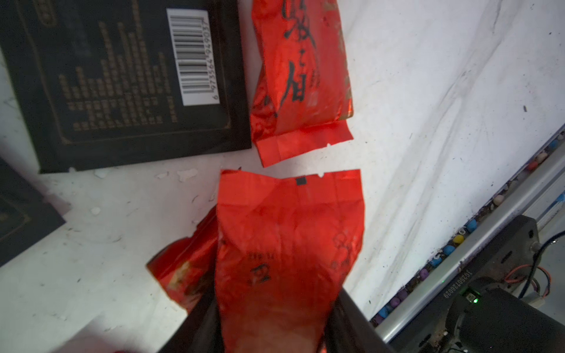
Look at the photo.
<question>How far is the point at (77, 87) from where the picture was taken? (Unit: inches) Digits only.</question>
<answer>3</answer>
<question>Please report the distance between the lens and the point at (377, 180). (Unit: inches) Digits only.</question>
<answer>5</answer>
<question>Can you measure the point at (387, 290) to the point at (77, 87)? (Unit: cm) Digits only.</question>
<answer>23</answer>
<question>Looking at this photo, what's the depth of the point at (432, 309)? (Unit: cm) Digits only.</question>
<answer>18</answer>
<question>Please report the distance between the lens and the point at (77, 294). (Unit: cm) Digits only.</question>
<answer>10</answer>
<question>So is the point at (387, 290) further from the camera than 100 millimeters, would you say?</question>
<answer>Yes.</answer>
